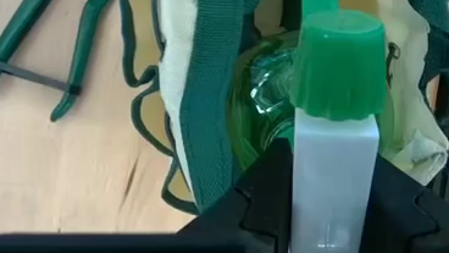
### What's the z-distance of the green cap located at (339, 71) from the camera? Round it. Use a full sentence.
In camera coordinates, the green cap located at (339, 71) has a depth of 3 inches.

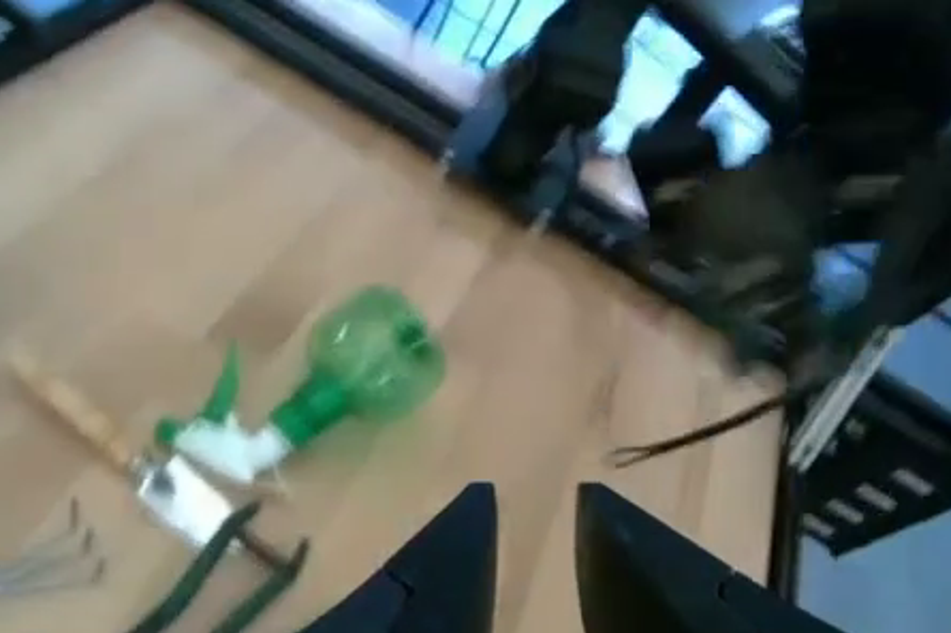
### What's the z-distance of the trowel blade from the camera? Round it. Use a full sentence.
In camera coordinates, the trowel blade has a depth of 16 inches.

